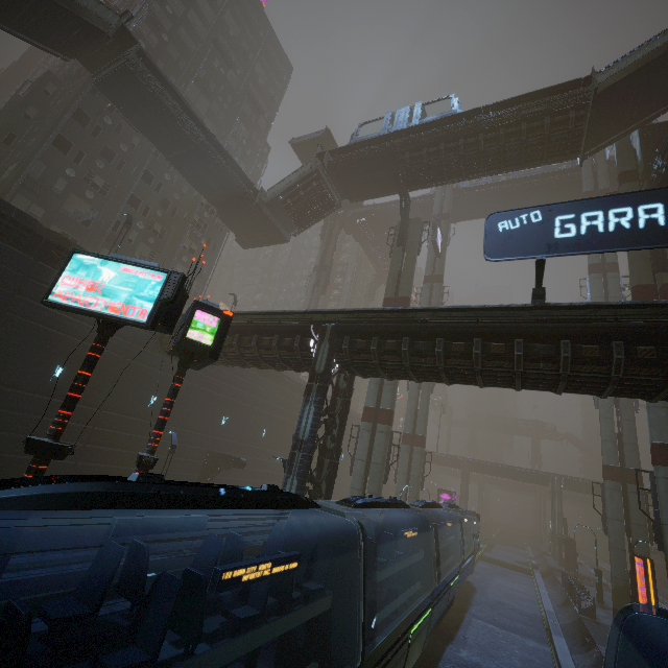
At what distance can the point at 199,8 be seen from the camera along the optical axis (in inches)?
1487

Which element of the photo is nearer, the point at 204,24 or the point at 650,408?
the point at 650,408

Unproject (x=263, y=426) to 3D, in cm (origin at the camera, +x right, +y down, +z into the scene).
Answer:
(-662, 869, 3141)

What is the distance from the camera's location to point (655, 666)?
4758mm

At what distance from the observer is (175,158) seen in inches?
1086

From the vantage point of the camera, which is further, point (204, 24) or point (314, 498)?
point (204, 24)

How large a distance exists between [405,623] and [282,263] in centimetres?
7471

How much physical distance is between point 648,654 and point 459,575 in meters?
18.7

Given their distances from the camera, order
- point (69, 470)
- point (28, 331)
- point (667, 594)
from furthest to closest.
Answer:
point (667, 594)
point (69, 470)
point (28, 331)

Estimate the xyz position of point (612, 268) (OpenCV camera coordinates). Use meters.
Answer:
(25.35, -5.94, 30.44)

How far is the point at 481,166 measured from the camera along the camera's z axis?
79.6 ft

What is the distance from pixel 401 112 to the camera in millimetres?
26766

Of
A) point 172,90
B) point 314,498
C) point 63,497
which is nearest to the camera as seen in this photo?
point 63,497

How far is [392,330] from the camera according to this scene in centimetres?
1388

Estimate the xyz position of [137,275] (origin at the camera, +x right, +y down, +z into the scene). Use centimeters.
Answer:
(-476, -143, 808)

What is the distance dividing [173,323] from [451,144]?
24.0m

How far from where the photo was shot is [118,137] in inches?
1194

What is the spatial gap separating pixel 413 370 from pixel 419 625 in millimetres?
9040

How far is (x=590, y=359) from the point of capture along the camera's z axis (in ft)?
36.1

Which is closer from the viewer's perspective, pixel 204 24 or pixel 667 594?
pixel 204 24

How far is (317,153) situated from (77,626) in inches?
1237

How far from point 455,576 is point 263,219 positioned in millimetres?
31452

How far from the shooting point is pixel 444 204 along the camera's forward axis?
1657 inches
